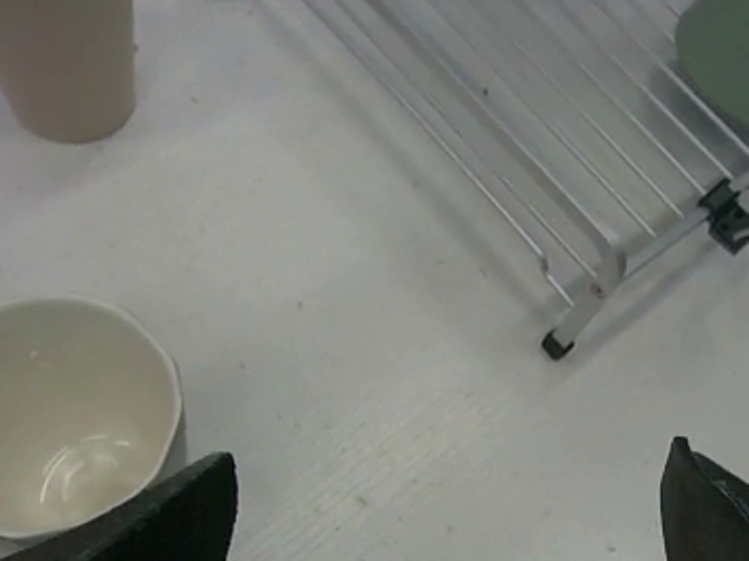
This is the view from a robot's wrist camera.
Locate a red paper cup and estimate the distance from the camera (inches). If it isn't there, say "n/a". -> n/a
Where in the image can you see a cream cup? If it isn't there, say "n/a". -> (39, 416)
